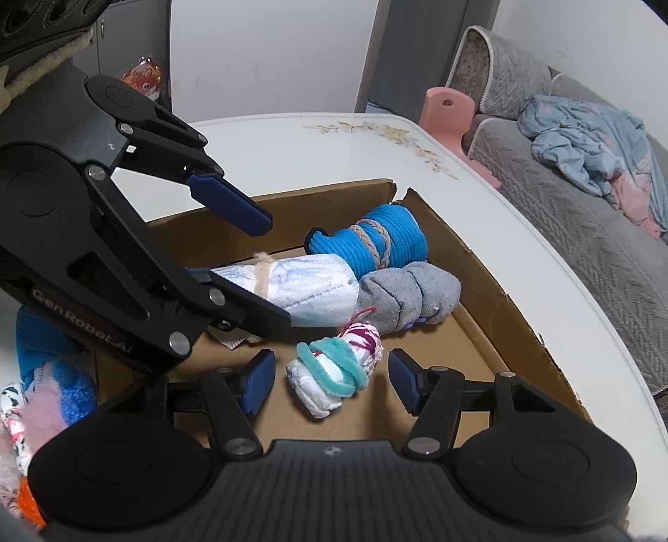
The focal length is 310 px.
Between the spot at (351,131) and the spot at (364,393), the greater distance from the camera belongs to the spot at (351,131).
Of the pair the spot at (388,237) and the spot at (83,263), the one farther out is the spot at (388,237).
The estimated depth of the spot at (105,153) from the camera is 3.4 inches.
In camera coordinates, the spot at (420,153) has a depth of 16.1 inches.
